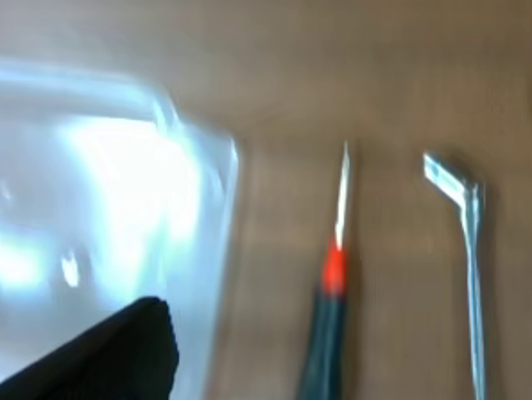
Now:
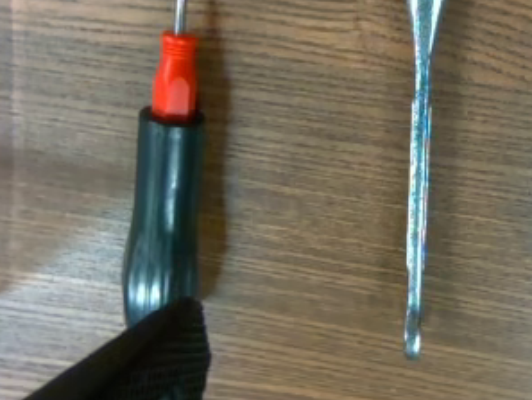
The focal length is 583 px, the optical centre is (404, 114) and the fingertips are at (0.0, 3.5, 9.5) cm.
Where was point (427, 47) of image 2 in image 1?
[472, 237]
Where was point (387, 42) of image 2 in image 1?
[451, 247]
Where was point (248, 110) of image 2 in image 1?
[372, 292]
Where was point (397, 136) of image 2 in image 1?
[460, 302]
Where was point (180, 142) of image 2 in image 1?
[337, 307]
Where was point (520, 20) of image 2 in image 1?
[522, 229]
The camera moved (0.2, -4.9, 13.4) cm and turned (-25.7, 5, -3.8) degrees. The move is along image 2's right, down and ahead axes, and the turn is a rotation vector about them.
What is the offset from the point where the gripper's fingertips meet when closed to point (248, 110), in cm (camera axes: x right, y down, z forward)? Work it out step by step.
Match in image 1: (372, 292)
Lens distortion: small
Corrected for the turn = (372, 292) rotated by (25.7, -5, 3.8) degrees = (319, 21)
Shift in y = 21 - 110 = -89 px
Pixels from centre = 21 - 114 = -93 px
Depth = (focal length · move down - pixels from centre · move ahead) / shift = (583 · (-4.9) - (-93) · 13.4) / (-89) = (-2856.7 - (-1246.2)) / (-89) = -1610.5 / (-89) = 18.1 cm
Right of the camera = (x - centre x) · depth / focal length = (248 - 404) · 18.1 / 583 = -4.8 cm
Down from the camera = (y - centre y) · depth / focal length = (110 - 114) · 18.1 / 583 = -0.1 cm
Offset = (right, down, depth) - fingertips = (-4.8, -0.1, 18.1) - (0.0, 3.5, 9.5) = (-4.8, -3.6, 8.6) cm
Between the fingers? no
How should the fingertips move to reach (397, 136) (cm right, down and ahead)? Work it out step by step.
Match in image 1: (460, 302)
Lens distortion: small
Corrected for the turn = (460, 302) rotated by (25.7, -5, 3.8) degrees = (403, 35)
Shift in y = 35 - 136 = -101 px
Pixels from centre = 35 - 114 = -79 px
Depth = (focal length · move down - pixels from centre · move ahead) / shift = (583 · (-4.9) - (-79) · 13.4) / (-101) = (-2856.7 - (-1058.6)) / (-101) = -1798.1 / (-101) = 17.8 cm
Right of the camera = (x - centre x) · depth / focal length = (397 - 404) · 17.8 / 583 = -0.2 cm
Down from the camera = (y - centre y) · depth / focal length = (136 - 114) · 17.8 / 583 = 0.7 cm
Offset = (right, down, depth) - fingertips = (-0.2, 0.7, 17.8) - (0.0, 3.5, 9.5) = (-0.2, -2.8, 8.3) cm
Between the fingers? no
